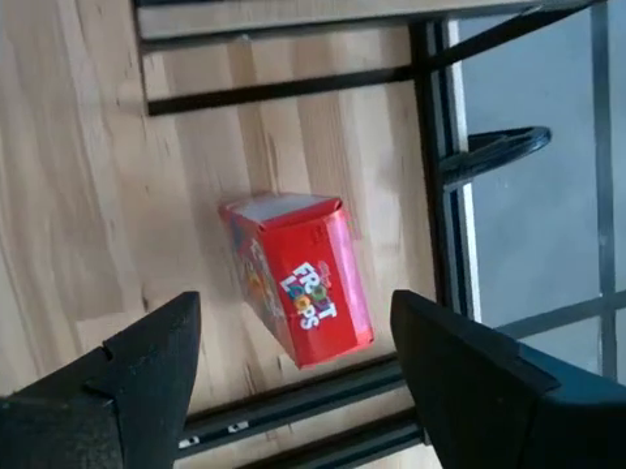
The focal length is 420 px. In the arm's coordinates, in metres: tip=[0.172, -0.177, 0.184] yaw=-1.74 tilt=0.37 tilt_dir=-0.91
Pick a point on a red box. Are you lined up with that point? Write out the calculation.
Red box: at (288, 228)
Going straight down, the gripper lands at: (204, 238)
Gap right in the picture ≈ 0.021 m
Gap up in the picture ≈ 0.015 m
Picture right, in the arm's axes = (cos(yaw), sin(yaw)) = (cos(-1.74), sin(-1.74)) = (-0.168, -0.986)
Picture up, in the arm's axes = (-sin(yaw), cos(yaw)) = (0.986, -0.168)
Move = gap right * picture right + gap up * picture up = 0.021 * (-0.168, -0.986) + 0.015 * (0.986, -0.168) = (0.011, -0.023) m
Goal = tip + move = (0.172, -0.177) + (0.011, -0.023) = (0.183, -0.200) m
Distance to move = sqrt(0.011^2 + (-0.023)^2) = 0.025 m
Lined up (within 0.02 m)? 0.025 >= 0.02, so no
